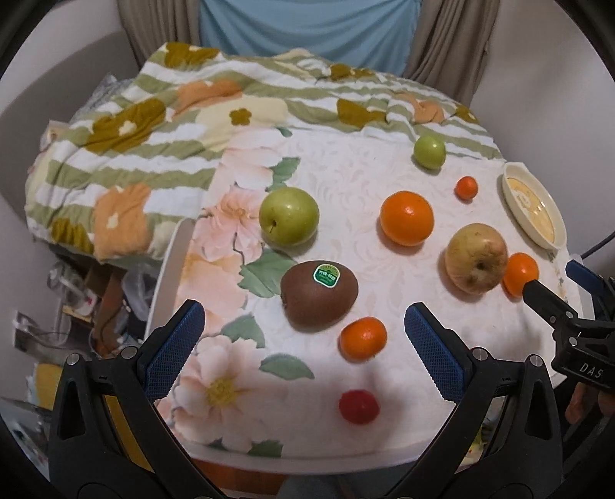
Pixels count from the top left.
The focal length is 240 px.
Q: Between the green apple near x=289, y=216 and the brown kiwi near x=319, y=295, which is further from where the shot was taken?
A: The green apple
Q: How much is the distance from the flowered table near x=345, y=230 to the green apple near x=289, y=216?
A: 7.4 cm
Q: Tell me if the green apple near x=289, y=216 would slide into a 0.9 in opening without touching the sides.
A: No
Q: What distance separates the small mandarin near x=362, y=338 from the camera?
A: 15.8 cm
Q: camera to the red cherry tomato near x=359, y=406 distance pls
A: 13.6 cm
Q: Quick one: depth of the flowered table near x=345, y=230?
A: 24.5 cm
